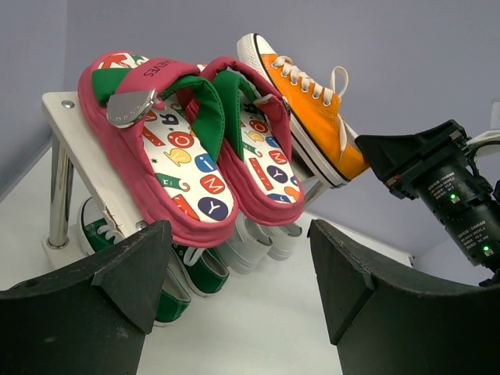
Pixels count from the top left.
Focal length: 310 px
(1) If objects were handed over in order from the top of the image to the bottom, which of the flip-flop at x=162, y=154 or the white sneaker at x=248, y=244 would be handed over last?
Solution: the white sneaker
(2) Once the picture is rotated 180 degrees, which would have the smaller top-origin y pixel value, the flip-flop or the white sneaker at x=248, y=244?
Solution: the white sneaker
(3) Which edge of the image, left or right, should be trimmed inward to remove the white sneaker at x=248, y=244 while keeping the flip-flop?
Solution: right
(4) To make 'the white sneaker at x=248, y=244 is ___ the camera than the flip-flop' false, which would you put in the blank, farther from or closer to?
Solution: closer to
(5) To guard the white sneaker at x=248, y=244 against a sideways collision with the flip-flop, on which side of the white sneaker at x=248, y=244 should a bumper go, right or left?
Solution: left
